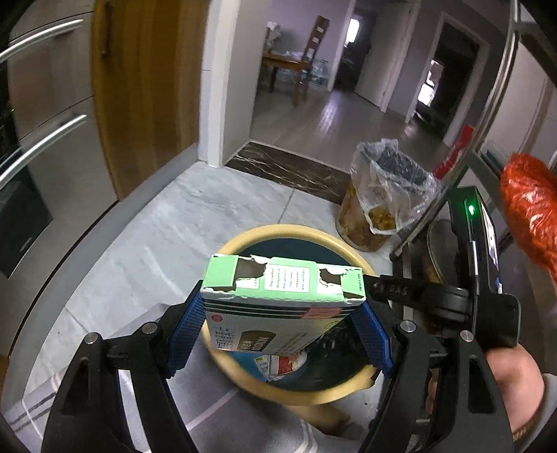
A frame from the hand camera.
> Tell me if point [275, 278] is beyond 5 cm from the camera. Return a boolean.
true
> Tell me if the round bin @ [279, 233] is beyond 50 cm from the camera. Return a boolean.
false
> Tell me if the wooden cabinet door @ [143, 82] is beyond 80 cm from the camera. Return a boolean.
false
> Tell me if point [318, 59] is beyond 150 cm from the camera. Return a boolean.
true
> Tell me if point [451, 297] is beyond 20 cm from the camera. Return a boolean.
false
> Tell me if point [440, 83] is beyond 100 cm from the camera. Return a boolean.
true
